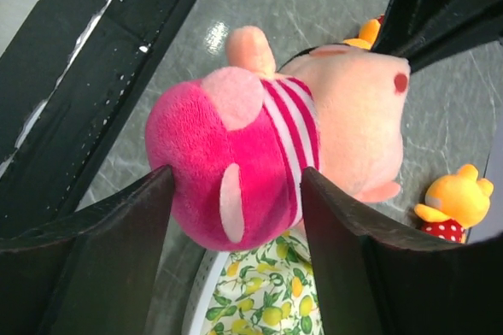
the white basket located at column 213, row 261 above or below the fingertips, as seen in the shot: below
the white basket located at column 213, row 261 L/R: left
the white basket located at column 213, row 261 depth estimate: 0.34 metres
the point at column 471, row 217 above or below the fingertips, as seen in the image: below
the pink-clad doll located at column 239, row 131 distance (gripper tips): 0.02 metres
